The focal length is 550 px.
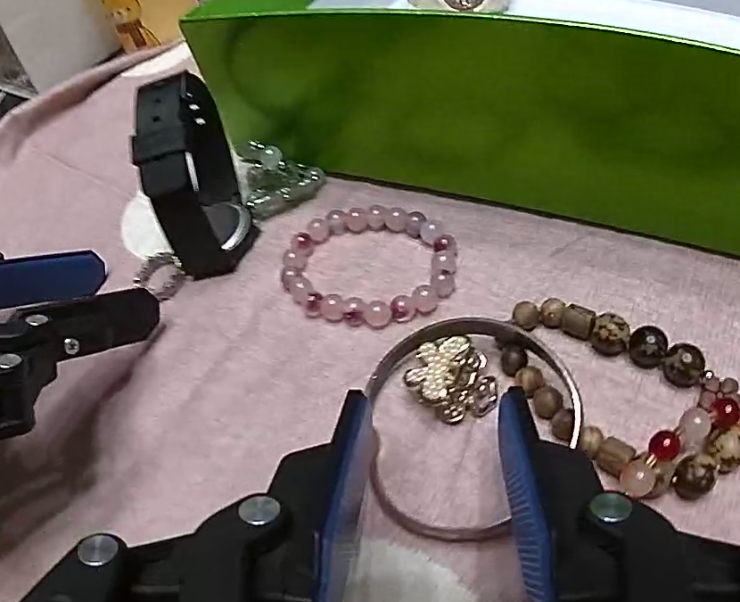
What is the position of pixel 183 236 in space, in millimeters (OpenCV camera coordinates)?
(-66, -22, 185)

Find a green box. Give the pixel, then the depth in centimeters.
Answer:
[579,142], 14.8 centimeters

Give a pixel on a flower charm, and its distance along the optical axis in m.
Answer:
(472, 383), 0.145 m

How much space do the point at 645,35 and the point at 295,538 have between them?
0.432 ft

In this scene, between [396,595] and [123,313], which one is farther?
[123,313]

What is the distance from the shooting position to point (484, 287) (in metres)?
0.170

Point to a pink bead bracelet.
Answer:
(369, 267)

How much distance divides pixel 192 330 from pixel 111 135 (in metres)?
0.179

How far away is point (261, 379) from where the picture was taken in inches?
6.63

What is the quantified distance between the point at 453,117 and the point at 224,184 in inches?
4.02

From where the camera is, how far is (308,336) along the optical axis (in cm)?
17.5

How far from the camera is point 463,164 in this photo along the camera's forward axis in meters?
0.179

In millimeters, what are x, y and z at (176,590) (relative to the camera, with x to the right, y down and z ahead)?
(-29, 42, 68)

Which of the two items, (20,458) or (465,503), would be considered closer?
(465,503)

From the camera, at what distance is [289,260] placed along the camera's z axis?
190 mm

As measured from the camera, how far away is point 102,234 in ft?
0.775

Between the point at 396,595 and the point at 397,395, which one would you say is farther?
the point at 397,395

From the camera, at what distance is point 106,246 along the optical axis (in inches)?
9.04

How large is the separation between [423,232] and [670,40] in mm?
102

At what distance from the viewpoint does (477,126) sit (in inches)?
6.38

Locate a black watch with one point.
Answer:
(191, 186)
